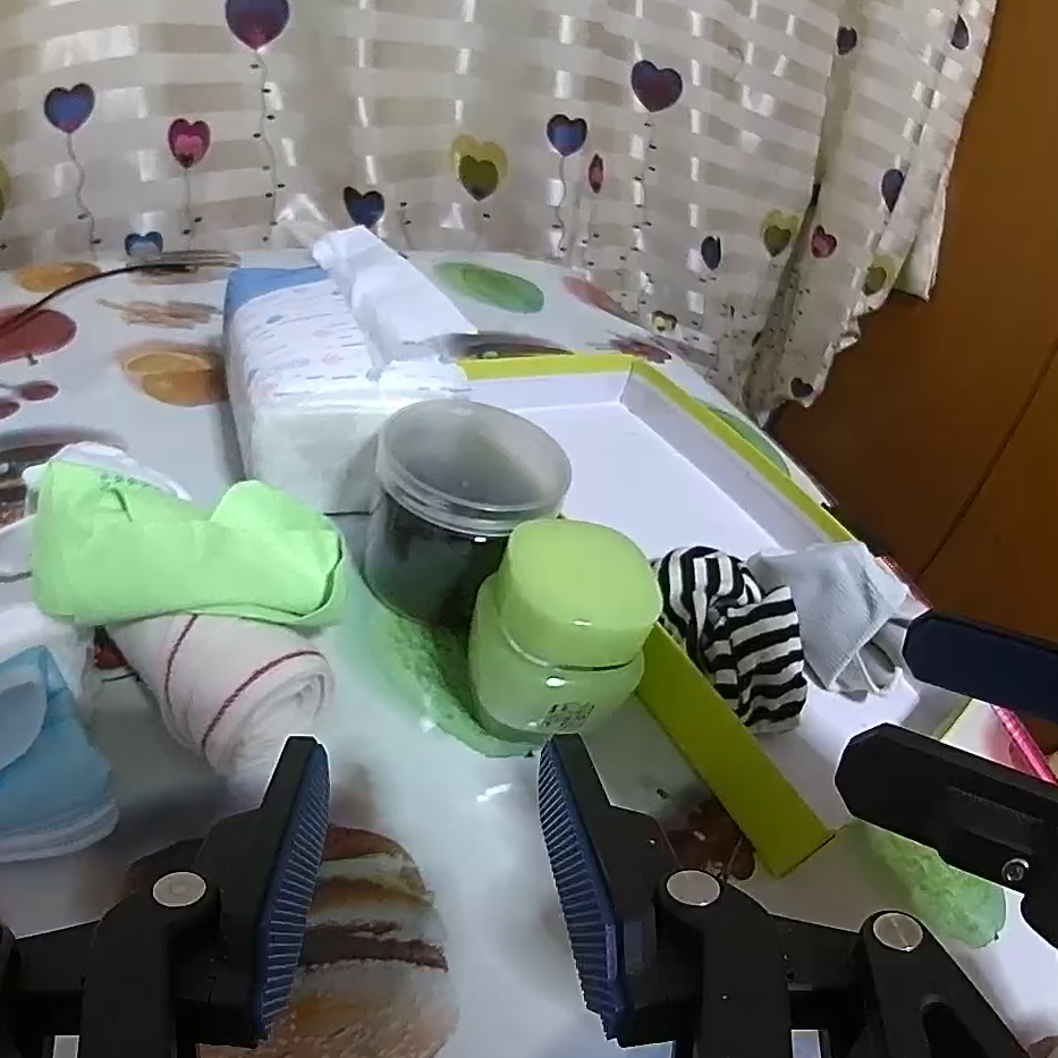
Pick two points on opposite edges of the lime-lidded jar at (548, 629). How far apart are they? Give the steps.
Physical size ≈ 5.4 cm
Endpoints: (473, 614), (643, 649)
Apparent size = √((643 − 473)² + (649 − 614)²) = 174 px
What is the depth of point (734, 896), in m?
0.07
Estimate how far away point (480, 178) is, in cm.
68.0
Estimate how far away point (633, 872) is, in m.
0.08
